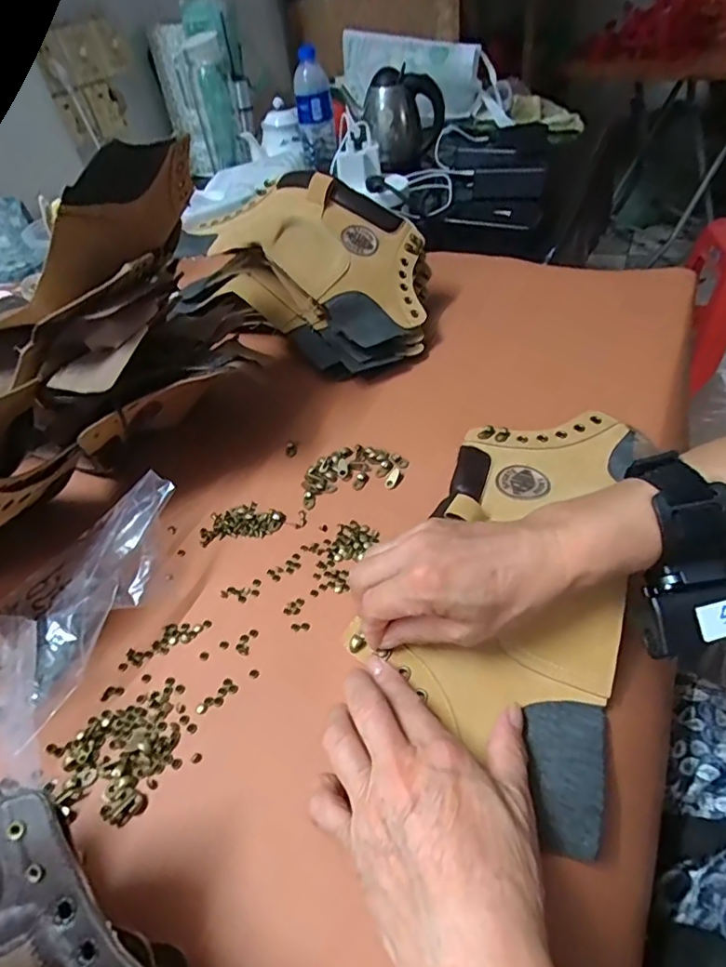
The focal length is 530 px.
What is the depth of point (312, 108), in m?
0.896
